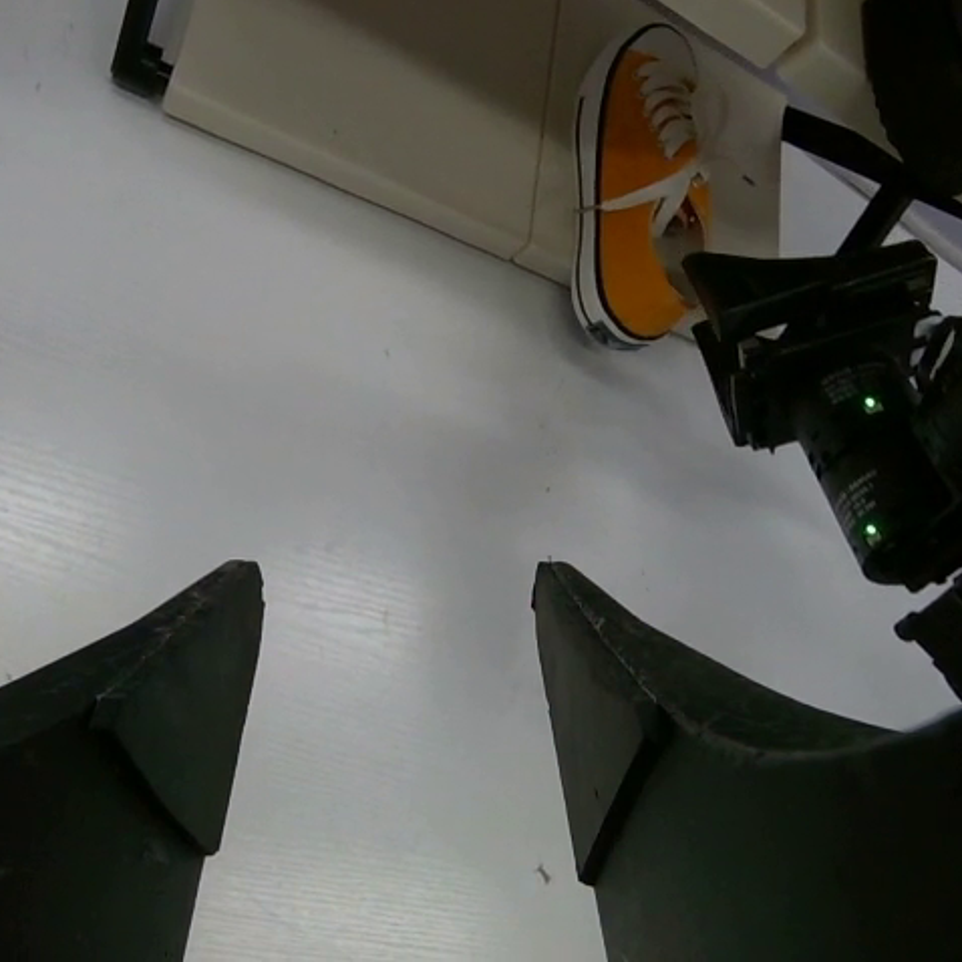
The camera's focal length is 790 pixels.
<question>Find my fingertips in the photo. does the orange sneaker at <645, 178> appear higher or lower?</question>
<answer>higher</answer>
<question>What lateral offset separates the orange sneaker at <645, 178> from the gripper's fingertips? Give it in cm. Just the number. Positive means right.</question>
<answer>13.9</answer>
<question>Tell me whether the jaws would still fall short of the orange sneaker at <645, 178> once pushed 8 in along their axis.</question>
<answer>yes</answer>
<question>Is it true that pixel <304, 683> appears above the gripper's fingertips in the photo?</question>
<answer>no</answer>
